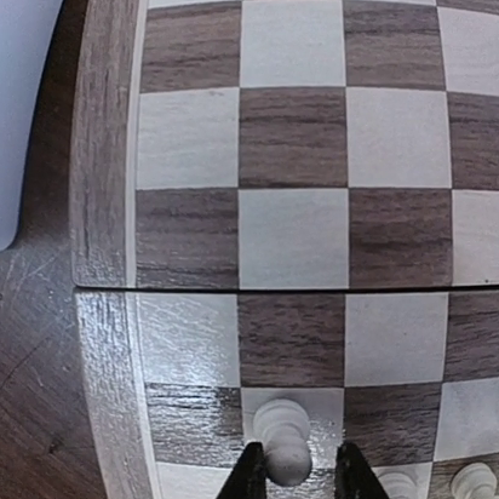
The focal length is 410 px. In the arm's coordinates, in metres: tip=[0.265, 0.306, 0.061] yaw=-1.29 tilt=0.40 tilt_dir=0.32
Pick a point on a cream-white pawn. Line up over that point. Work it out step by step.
Cream-white pawn: at (400, 487)
Spot straight below the gripper: (300, 462)
Error right in the image ≈ 0.031 m
Error up in the image ≈ -0.023 m
Image right, in the arm's axes = (cos(yaw), sin(yaw)) = (cos(-1.29), sin(-1.29)) = (0.277, -0.961)
Image up, in the arm's axes = (-sin(yaw), cos(yaw)) = (0.961, 0.277)
Move = error right × image right + error up × image up = 0.031 × (0.277, -0.961) + (-0.023) × (0.961, 0.277) = (-0.014, -0.036) m
Goal = tip + move = (0.265, 0.306) + (-0.014, -0.036) = (0.251, 0.270) m
Length of the move = √((-0.014)² + (-0.036)²) = 0.039 m
Lined up to begin with (within 0.02 m)? 0.039 ≥ 0.02, so no
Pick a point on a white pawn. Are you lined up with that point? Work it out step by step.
White pawn: at (472, 487)
Spot straight below the gripper: (300, 462)
Error right in the image ≈ 0.055 m
Error up in the image ≈ -0.026 m
Image right, in the arm's axes = (cos(yaw), sin(yaw)) = (cos(-1.29), sin(-1.29)) = (0.277, -0.961)
Image up, in the arm's axes = (-sin(yaw), cos(yaw)) = (0.961, 0.277)
Move = error right × image right + error up × image up = 0.055 × (0.277, -0.961) + (-0.026) × (0.961, 0.277) = (-0.010, -0.060) m
Goal = tip + move = (0.265, 0.306) + (-0.010, -0.060) = (0.255, 0.246) m
Length of the move = √((-0.010)² + (-0.060)²) = 0.061 m
Lined up (within 0.02 m)? 0.061 ≥ 0.02, so no
